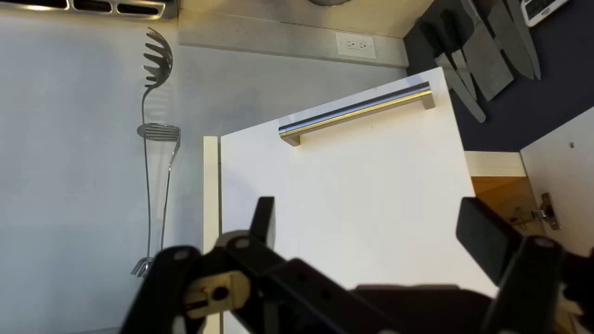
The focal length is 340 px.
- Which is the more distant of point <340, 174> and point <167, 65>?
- Point <167, 65>.
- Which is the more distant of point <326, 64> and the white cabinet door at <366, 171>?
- Point <326, 64>.
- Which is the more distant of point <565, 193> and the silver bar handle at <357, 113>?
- Point <565, 193>.
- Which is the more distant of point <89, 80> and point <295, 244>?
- Point <89, 80>.
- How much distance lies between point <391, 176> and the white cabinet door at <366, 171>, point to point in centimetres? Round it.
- 3 centimeters.
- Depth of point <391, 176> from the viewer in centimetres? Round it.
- 37 centimeters.
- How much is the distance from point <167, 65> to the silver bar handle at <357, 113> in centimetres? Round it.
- 31 centimeters.
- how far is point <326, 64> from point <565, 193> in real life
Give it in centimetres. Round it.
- 70 centimeters.
